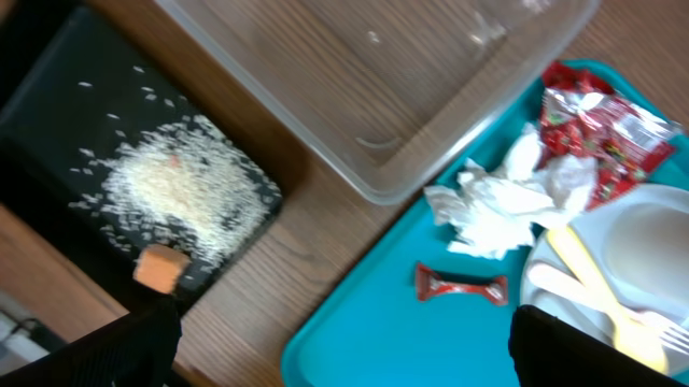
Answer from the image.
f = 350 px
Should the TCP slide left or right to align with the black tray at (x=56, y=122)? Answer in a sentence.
With the gripper as reference, the black tray at (x=56, y=122) sits to the left.
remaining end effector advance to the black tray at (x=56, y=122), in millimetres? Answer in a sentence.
Projected onto the approach axis, the distance from the fingertips to the black tray at (x=56, y=122) comes to 253 mm.
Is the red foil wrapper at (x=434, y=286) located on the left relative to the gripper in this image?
nope
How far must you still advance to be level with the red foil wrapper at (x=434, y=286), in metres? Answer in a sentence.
Moving straight along its axis, the tool tip reaches the level of the red foil wrapper at (x=434, y=286) after 0.17 m.
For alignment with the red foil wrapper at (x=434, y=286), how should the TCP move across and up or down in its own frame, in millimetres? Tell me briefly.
Move the gripper 79 mm right and 136 mm down.
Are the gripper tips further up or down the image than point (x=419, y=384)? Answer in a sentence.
In the image, the gripper tips appear further up.
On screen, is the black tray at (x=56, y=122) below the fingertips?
Nope.
